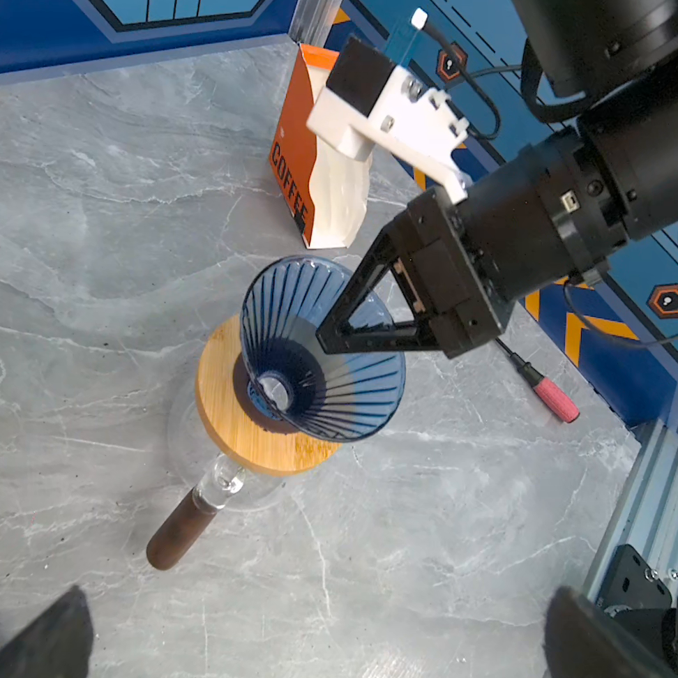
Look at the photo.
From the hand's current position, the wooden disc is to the left.
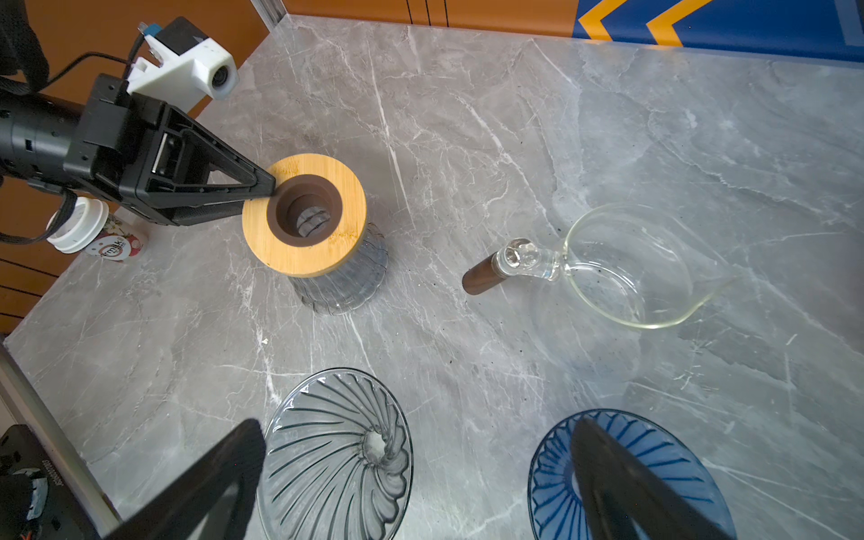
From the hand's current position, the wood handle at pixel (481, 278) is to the right.
